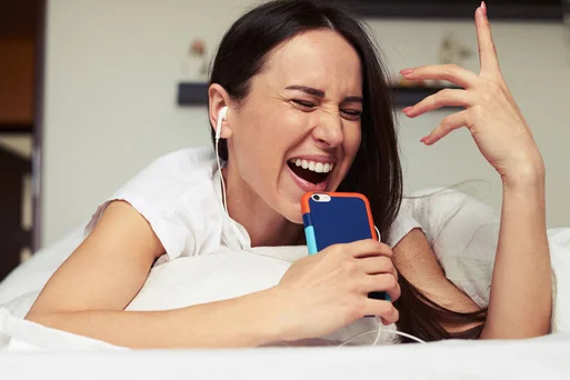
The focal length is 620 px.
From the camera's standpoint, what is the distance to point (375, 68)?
3.63 feet

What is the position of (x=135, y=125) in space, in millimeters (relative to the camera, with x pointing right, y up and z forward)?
(-553, 240, 2286)

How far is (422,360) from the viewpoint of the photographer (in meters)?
0.54

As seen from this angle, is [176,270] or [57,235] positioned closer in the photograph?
[176,270]

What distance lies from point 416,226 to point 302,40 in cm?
38

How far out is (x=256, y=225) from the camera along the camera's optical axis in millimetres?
1168

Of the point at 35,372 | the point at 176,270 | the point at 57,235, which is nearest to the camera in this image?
the point at 35,372

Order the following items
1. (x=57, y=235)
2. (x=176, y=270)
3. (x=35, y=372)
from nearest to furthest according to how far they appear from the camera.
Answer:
(x=35, y=372) < (x=176, y=270) < (x=57, y=235)

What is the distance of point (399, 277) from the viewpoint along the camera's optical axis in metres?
1.01

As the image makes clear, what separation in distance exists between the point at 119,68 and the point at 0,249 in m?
2.81

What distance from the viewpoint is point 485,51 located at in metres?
0.92

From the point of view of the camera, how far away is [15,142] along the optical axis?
5871 millimetres

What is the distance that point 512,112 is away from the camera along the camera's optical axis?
889 mm

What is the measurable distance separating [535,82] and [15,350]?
223 centimetres

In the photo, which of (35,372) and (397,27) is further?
(397,27)

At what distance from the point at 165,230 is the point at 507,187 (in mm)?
512

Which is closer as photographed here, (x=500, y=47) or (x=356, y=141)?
(x=356, y=141)

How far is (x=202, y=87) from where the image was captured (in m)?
2.23

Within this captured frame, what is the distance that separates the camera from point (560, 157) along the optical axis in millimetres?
2353

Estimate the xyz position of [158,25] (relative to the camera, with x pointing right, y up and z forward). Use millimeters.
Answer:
(-478, 623, 2336)

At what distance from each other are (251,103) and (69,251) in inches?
21.7

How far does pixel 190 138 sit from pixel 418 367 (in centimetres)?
185

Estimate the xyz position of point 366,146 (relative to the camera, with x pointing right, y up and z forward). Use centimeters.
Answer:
(16, 8, 118)
